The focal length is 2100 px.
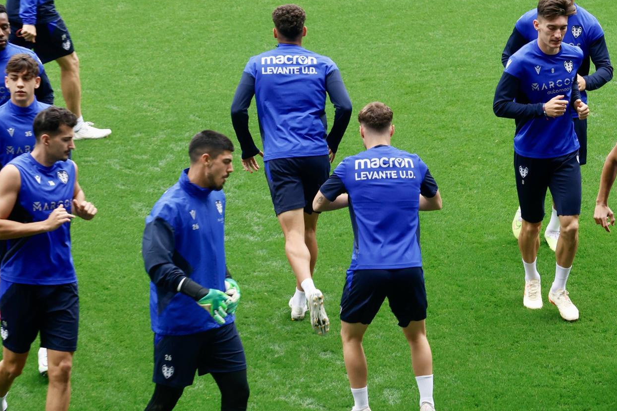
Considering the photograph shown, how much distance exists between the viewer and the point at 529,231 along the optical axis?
53.2ft

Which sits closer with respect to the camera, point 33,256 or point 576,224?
point 33,256

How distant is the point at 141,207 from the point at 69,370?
7085 mm

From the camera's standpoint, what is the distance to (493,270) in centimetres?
1748

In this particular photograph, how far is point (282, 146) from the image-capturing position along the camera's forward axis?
15390 millimetres

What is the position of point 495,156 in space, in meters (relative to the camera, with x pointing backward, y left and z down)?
(-21.02, -1.87, -0.50)

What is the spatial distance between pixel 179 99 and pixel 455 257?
6.55 m

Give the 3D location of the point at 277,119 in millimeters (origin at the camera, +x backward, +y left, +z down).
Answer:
(-15429, 227, -629)

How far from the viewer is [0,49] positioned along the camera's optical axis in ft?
50.9

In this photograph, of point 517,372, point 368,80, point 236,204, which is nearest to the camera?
point 517,372

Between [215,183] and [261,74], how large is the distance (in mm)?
3963

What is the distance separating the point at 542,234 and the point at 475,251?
102 cm

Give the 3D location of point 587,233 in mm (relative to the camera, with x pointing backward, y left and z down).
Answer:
(-18674, -2481, 251)

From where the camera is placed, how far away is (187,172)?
11.6 m

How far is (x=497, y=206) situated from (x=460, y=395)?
18.2 ft

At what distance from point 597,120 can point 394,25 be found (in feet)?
18.0

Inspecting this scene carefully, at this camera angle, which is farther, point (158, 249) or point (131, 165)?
point (131, 165)

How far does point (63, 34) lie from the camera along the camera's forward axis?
69.1 feet

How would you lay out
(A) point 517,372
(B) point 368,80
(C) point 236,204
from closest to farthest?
1. (A) point 517,372
2. (C) point 236,204
3. (B) point 368,80

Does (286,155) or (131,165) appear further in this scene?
(131,165)

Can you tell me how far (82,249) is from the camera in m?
18.0

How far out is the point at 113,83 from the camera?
24353 millimetres

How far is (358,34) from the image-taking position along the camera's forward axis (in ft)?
87.1
